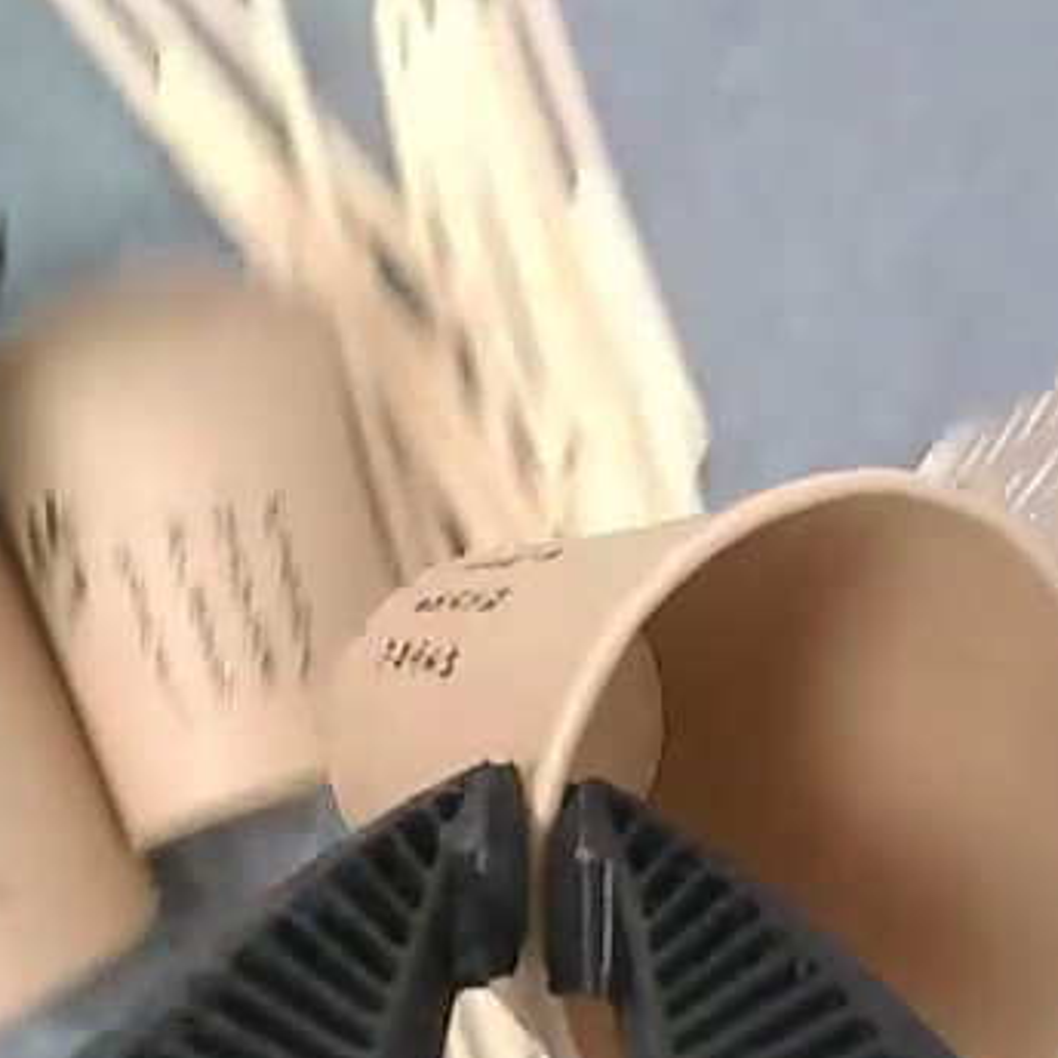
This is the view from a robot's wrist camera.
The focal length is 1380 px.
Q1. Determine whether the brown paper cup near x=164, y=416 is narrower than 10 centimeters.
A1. yes

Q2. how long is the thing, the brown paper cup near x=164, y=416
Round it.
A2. 10 centimeters

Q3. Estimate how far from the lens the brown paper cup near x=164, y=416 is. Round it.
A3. 24 centimeters

